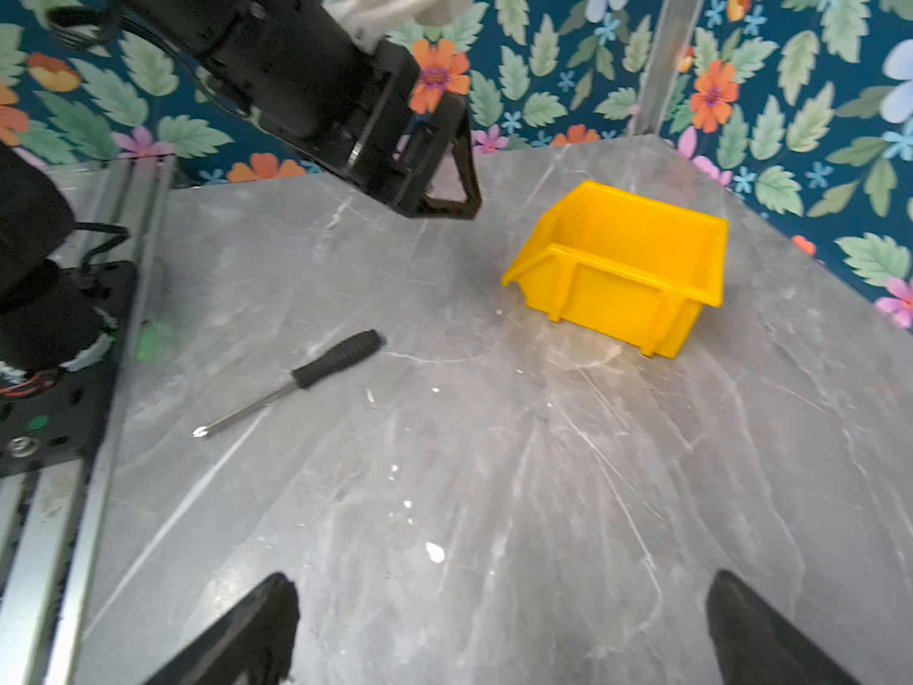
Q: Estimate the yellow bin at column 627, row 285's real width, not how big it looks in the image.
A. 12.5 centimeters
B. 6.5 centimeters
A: A
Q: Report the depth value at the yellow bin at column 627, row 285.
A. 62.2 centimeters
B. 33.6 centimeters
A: B
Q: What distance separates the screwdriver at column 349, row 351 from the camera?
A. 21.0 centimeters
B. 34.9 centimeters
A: B
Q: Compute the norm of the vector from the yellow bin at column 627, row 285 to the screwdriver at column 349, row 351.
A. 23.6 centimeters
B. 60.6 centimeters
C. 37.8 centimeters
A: A
